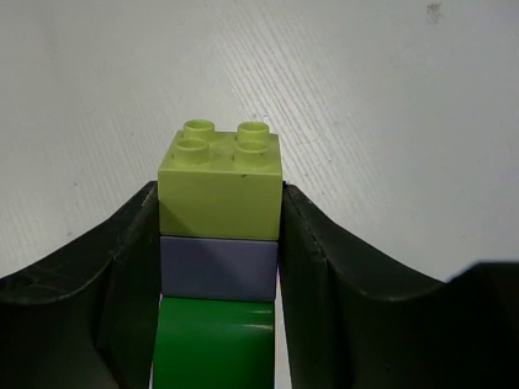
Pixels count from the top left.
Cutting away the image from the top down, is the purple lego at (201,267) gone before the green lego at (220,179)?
no

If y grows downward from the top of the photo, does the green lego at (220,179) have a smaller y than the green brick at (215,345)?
yes

